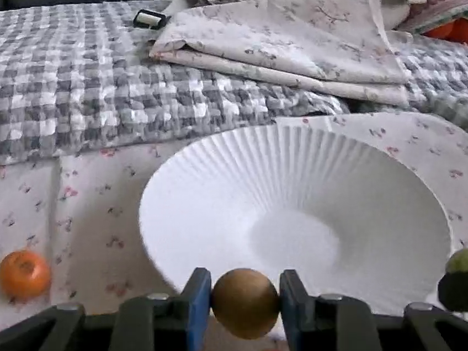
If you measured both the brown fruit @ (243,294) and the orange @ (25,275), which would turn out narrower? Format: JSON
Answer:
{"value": "brown fruit"}
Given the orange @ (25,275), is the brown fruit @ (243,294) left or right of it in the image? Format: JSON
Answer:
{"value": "right"}
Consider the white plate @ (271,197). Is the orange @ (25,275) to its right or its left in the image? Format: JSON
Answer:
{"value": "left"}
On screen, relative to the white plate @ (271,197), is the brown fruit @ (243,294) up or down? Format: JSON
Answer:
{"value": "down"}
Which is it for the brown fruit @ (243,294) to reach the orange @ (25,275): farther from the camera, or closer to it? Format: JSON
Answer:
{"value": "farther"}
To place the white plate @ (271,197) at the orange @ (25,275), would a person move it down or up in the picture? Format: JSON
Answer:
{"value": "down"}
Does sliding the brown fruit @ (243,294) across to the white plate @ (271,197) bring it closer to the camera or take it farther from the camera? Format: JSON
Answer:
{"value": "farther"}
